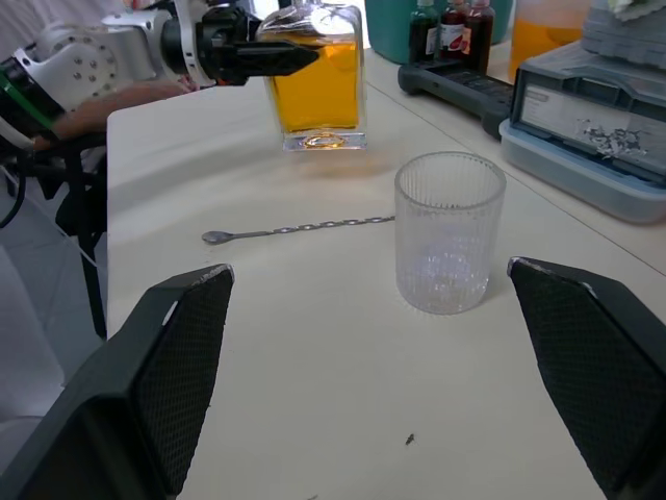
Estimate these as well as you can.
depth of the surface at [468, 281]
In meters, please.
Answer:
0.267m
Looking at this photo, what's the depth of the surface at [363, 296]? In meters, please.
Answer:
0.307m
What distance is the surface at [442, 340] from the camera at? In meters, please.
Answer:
0.272m
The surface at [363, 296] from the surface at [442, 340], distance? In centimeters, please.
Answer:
6.6cm
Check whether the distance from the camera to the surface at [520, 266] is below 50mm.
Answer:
no
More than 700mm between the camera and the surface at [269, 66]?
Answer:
no
